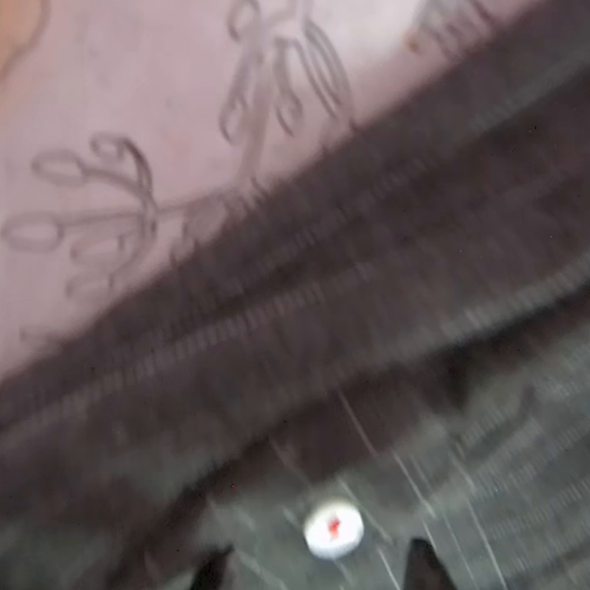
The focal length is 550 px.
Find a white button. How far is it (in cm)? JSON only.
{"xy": [334, 530], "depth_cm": 10.0}
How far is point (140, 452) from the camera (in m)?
0.068
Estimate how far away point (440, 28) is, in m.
0.065
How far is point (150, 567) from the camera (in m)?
0.082
